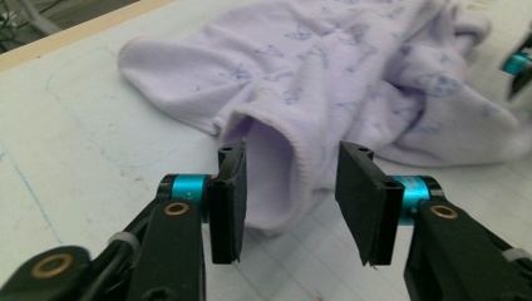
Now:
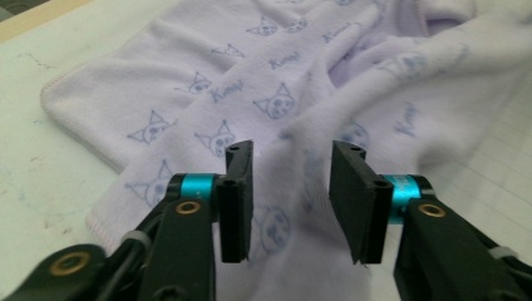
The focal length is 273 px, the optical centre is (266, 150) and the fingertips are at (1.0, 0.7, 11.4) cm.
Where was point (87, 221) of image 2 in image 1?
[155, 173]
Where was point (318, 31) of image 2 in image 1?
[348, 39]
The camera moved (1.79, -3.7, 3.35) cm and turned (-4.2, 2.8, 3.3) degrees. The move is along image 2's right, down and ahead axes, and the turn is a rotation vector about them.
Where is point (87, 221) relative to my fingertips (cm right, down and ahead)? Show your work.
In image 1: (155, 173)
Lens distortion: small
Without the rotation = (155, 173) rotated by (4.2, -2.8, -3.3) degrees = (141, 160)
Parallax in y = 160 − 221 = -61 px
Pixels from centre = 160 − 150 = 10 px
Depth = (focal length × move down − pixels from centre × move ahead) / parallax = (273 × (-3.7) − 10 × 3.35) / (-61) = (-1010.1 − 33.5) / (-61) = -1043.6 / (-61) = 17.1 cm
Right of the camera ≈ -11.4 cm
Down from the camera ≈ 4.5 cm
From the fingertips = (right, down, depth) − fingertips = (-11.4, 4.5, 17.1) − (1.0, 0.7, 11.4) = (-12.4, 3.8, 5.7) cm
Between the fingers? no
